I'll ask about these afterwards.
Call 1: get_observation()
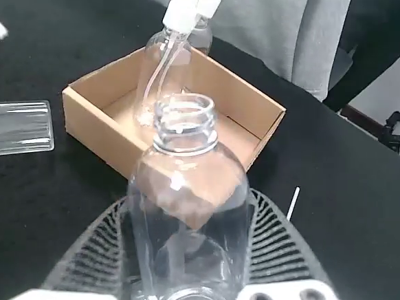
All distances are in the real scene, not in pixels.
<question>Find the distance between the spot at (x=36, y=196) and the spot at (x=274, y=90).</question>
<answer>30.7 centimetres.</answer>
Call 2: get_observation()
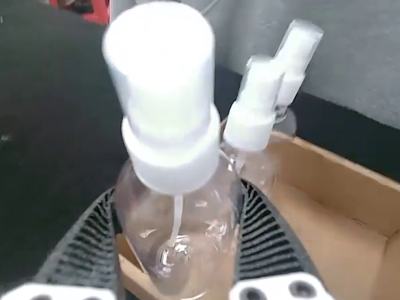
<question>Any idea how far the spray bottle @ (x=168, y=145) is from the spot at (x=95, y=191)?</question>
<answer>21.8 centimetres.</answer>
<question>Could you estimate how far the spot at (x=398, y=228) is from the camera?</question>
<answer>23.3 centimetres.</answer>
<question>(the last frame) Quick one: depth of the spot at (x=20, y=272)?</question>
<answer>22.6 centimetres.</answer>
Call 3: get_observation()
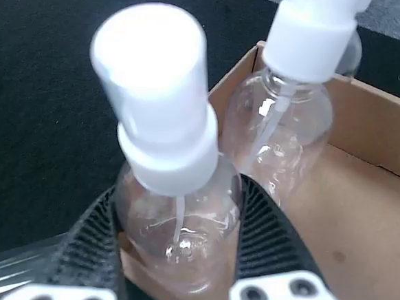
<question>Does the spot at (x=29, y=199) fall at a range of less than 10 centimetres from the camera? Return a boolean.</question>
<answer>False</answer>
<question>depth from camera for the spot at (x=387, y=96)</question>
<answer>17.3 centimetres.</answer>
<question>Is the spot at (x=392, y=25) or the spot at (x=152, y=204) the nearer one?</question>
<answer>The spot at (x=152, y=204).</answer>
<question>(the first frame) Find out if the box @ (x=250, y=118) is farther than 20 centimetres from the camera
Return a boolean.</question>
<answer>True</answer>
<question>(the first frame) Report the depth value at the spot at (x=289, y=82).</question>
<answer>42.5 centimetres.</answer>
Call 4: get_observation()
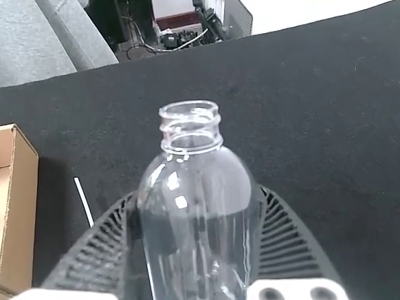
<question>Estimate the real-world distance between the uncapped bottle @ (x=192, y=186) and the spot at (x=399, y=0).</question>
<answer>47.8 centimetres.</answer>
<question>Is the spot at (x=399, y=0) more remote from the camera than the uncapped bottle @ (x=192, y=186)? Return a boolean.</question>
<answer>True</answer>
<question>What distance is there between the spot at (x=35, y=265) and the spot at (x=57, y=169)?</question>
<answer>9.4 centimetres.</answer>
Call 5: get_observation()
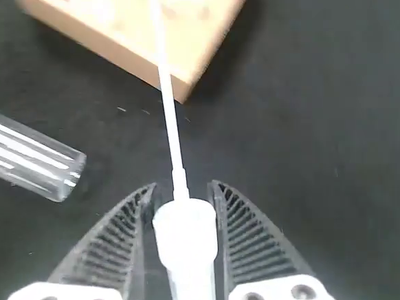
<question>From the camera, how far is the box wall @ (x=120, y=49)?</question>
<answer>24.0 centimetres.</answer>
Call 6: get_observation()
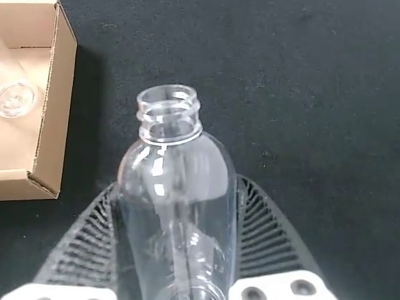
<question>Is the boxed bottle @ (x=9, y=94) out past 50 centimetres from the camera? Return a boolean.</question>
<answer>False</answer>
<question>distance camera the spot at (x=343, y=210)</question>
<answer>23.3 centimetres.</answer>
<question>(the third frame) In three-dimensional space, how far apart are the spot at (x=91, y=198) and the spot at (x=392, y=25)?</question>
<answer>29.4 centimetres.</answer>
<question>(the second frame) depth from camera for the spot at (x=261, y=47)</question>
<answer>42.5 centimetres.</answer>
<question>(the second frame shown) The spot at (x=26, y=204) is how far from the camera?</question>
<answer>26.4 centimetres.</answer>
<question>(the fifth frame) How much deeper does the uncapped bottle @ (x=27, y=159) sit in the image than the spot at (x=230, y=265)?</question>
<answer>14.0 centimetres.</answer>
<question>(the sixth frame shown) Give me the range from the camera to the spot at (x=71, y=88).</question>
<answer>27.1 centimetres.</answer>
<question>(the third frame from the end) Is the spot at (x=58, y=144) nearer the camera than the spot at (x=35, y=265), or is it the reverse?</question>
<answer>The spot at (x=35, y=265).</answer>
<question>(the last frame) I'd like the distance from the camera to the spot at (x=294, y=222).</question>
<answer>23.1 centimetres.</answer>
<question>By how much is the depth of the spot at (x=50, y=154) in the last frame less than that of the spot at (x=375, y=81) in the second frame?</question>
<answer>13.9 centimetres.</answer>
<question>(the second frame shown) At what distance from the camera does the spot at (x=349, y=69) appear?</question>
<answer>36.8 centimetres.</answer>
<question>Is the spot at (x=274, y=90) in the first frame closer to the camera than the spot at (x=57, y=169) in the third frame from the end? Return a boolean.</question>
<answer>False</answer>
